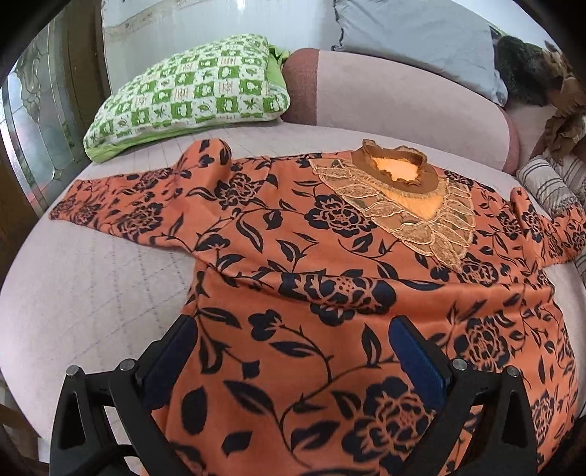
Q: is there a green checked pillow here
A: Yes.
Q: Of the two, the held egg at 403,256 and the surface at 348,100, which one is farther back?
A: No held egg in view.
